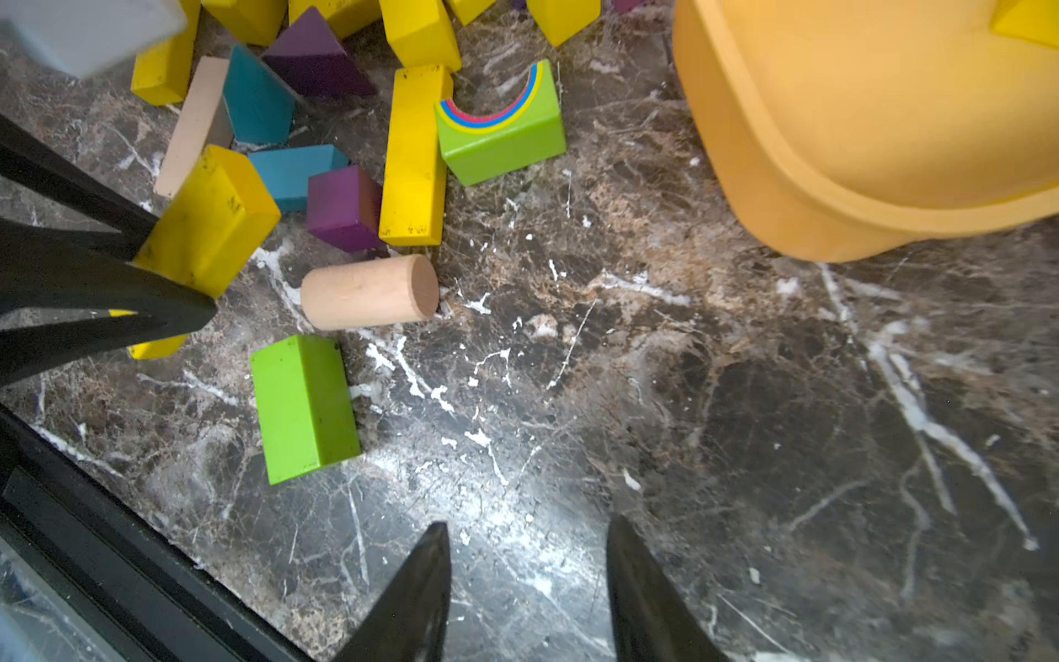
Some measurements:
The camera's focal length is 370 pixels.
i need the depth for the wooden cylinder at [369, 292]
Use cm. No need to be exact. 17 cm
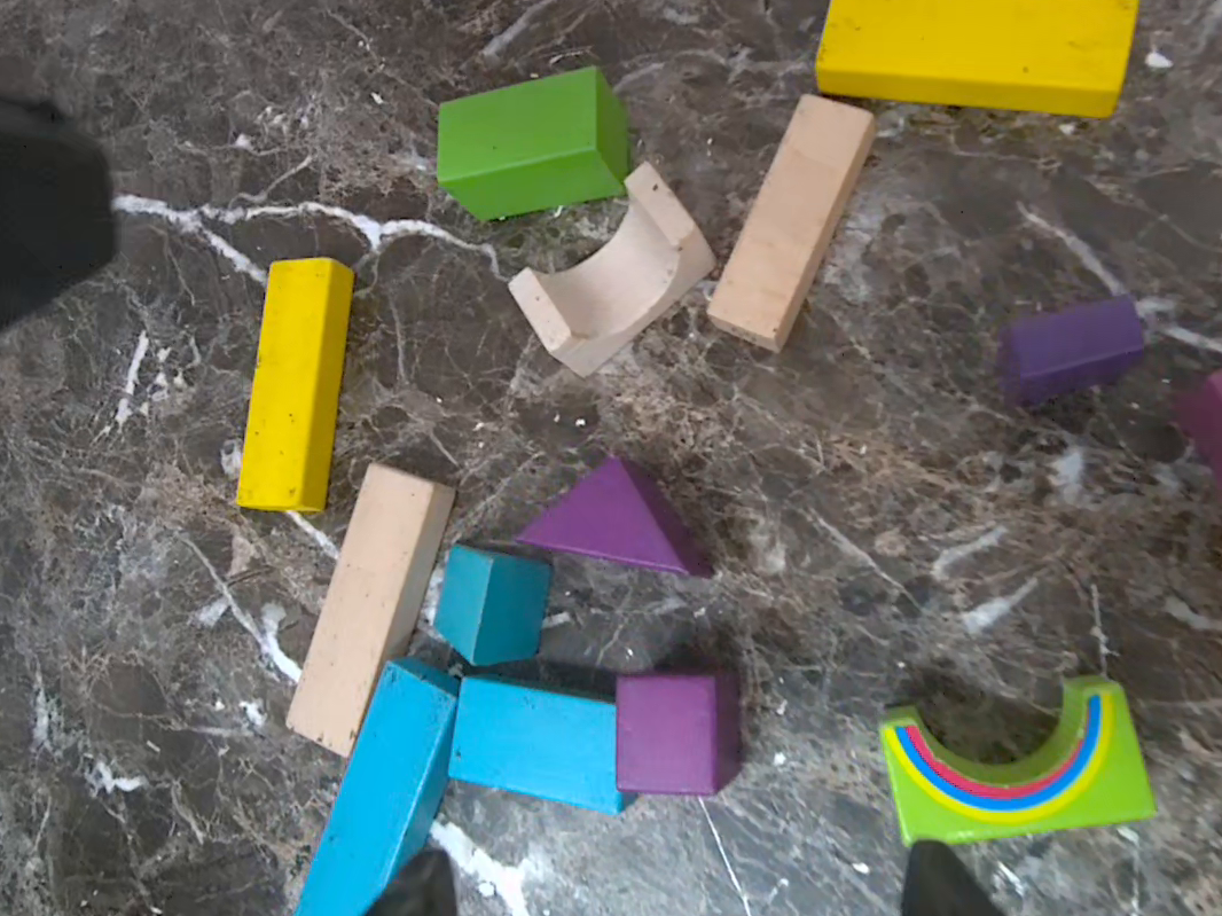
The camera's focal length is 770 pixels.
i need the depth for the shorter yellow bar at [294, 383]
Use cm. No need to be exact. 29 cm
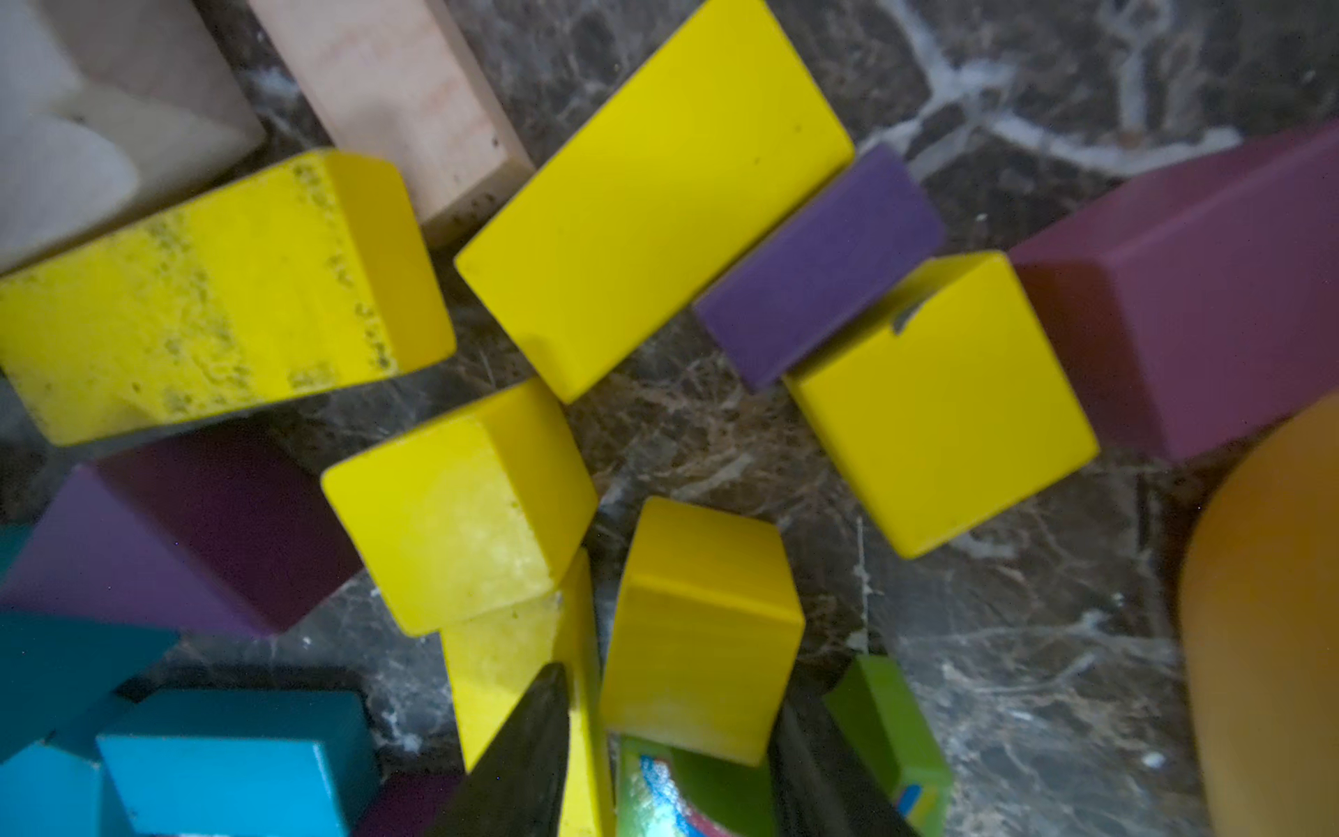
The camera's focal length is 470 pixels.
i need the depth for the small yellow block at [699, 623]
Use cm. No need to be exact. 8 cm
